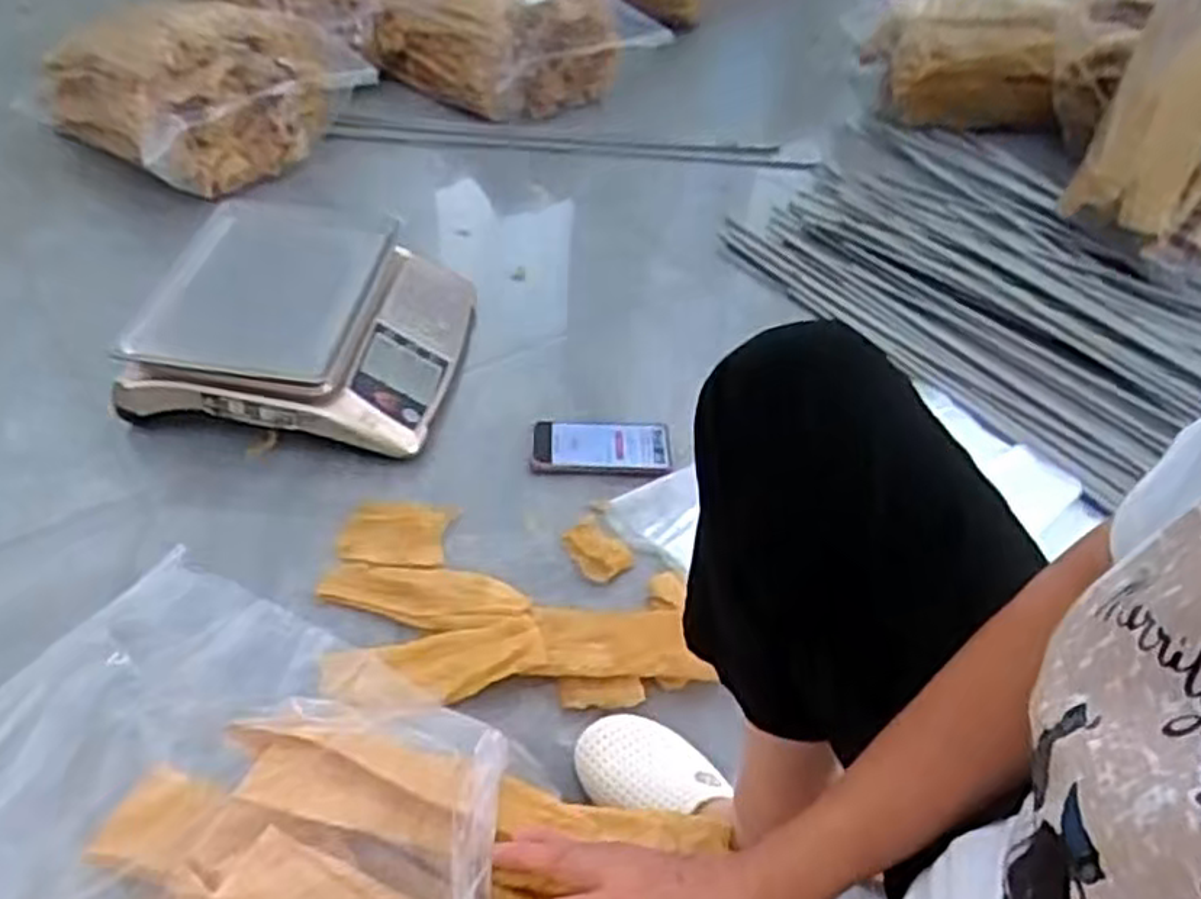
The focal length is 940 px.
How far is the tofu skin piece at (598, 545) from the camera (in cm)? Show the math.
Edges: (577, 522), (617, 577)
Actual size ≈ 7.2 cm
Size in pixels = √((617 − 577)² + (577 − 522)²) = 68 px
Depth = focal length × actual size / size in pixels = 940 × 7.2 / 68 = 99.5 cm
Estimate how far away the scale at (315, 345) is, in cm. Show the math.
Edges: (140, 308), (464, 358)
Actual size ≈ 40.8 cm
Size in pixels = √((464 − 140)² + (358 − 308)²) = 328 px
Depth = focal length × actual size / size in pixels = 940 × 40.8 / 328 = 116.9 cm
